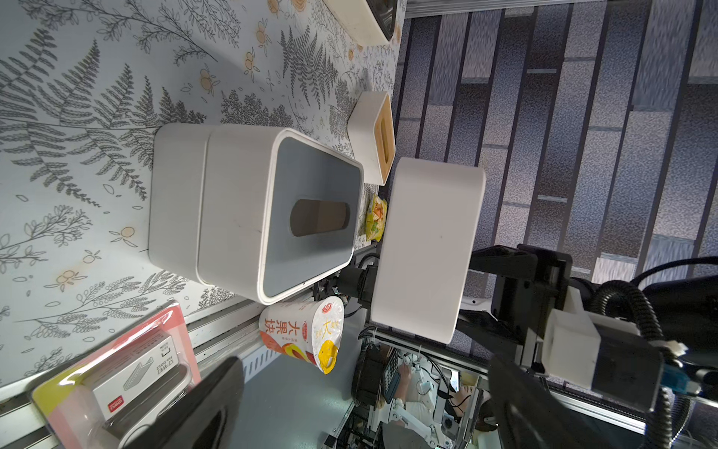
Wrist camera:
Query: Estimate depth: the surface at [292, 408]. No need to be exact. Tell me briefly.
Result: It's about 50 centimeters away.
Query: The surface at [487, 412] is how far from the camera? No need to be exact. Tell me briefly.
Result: It's 90 centimeters away.
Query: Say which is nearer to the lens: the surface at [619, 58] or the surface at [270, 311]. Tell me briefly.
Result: That's the surface at [270, 311].
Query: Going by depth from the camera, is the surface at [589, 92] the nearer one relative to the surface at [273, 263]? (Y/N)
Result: N
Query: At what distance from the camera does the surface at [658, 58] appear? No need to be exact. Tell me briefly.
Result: The surface at [658, 58] sits about 63 centimeters away.
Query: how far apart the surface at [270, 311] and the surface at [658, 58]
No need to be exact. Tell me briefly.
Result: Looks like 104 centimeters.
